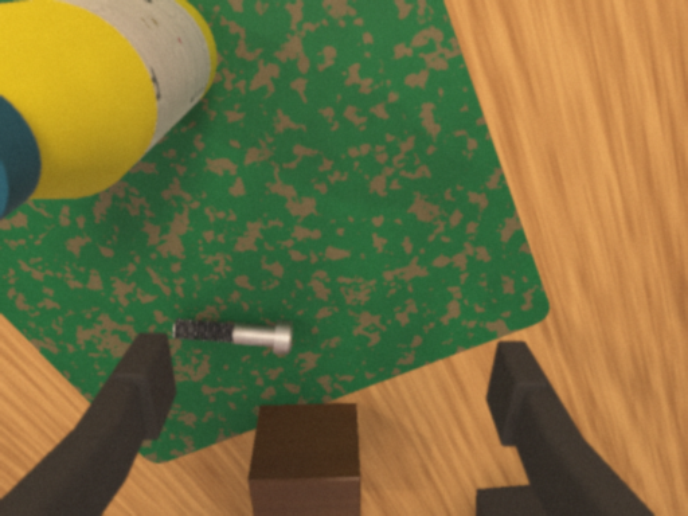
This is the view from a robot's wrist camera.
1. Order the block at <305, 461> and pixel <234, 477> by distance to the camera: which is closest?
block at <305, 461>
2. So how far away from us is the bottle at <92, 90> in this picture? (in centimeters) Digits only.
12.3
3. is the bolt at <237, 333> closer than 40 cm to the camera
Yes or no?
Yes
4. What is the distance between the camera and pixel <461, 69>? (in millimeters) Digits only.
233
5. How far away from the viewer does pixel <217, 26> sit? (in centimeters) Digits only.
22.3
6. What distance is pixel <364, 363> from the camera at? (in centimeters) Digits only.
31.5
